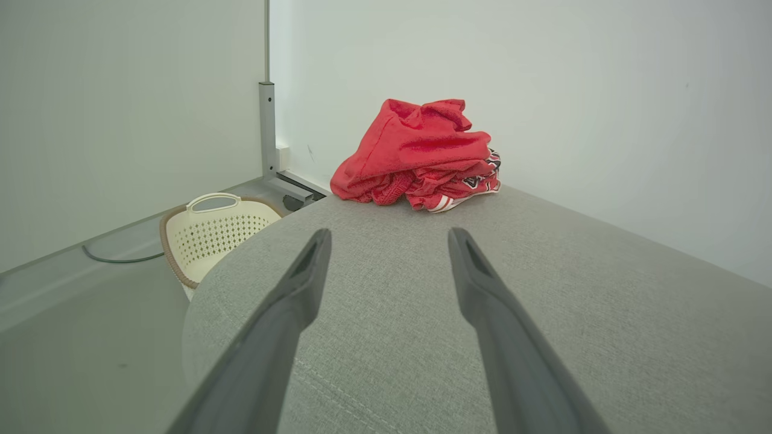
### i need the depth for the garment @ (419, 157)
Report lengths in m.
0.357 m

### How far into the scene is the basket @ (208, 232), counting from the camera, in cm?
77.8 cm

